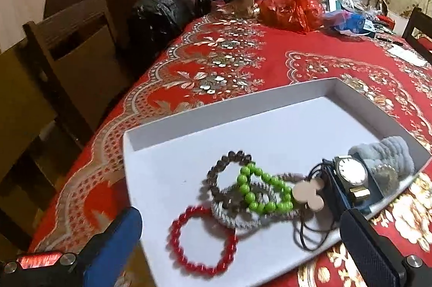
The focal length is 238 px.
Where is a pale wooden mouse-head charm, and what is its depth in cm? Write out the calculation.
Location: (307, 191)
Opposite edges: (292, 195), (318, 194)
Size in pixels = √((318 - 292)² + (195 - 194)²) = 26 px
Real size ≈ 2.5 cm
Distance from the camera = focal length × real size / size in pixels = 238 × 2.5 / 26 = 22.9 cm
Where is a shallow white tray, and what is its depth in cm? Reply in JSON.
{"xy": [166, 156], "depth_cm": 27.6}
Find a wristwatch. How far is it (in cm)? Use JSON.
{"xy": [352, 172], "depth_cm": 21.4}
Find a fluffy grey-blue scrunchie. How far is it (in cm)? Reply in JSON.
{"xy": [384, 156], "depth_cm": 23.5}
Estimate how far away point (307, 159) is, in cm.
27.8
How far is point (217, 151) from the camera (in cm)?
28.5
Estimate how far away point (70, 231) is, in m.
0.195
